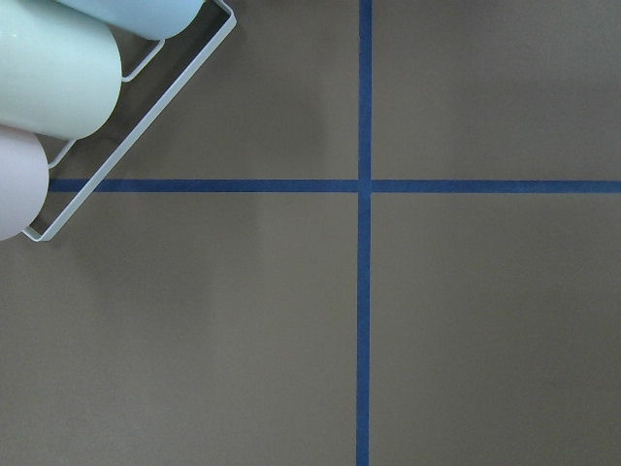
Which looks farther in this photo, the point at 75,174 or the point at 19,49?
the point at 75,174

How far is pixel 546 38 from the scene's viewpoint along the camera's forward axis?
0.337 m

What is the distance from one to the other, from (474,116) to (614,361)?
0.716 feet

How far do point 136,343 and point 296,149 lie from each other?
0.192 m

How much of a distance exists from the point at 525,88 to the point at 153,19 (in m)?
0.264

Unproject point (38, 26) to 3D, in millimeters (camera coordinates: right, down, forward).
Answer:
(-131, -101, 216)

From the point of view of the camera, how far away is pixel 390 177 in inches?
13.45

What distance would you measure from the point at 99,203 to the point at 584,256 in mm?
371

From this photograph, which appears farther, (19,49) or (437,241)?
(437,241)

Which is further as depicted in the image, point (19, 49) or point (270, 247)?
point (270, 247)

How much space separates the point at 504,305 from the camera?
1.133 feet

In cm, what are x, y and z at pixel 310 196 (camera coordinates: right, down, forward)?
(-0.1, -3.0, 34.1)

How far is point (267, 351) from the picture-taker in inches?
13.60

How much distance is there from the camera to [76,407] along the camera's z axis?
0.346m

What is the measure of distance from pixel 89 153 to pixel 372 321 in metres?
0.247

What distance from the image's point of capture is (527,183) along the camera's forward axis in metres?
0.342

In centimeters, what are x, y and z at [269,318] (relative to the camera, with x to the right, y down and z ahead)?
(-3.2, 6.4, 34.5)

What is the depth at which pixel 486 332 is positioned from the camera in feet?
1.135

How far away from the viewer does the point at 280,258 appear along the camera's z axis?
34.3 centimetres

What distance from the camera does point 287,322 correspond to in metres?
0.345

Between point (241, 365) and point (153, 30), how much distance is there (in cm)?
23.6
